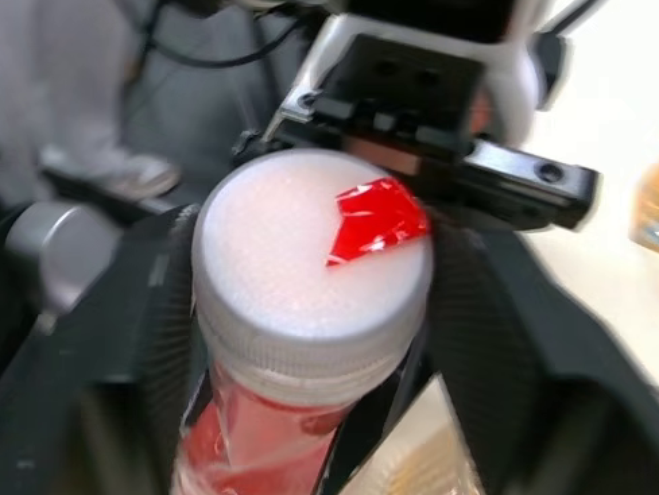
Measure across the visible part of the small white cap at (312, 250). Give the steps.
Physical size ≈ 4.5 cm
Edges: (312, 150), (312, 405)
Size in pixels = 405 - 150 = 255 px
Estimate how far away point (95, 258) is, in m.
0.436
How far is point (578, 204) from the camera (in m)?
0.110
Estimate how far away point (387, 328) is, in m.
0.078
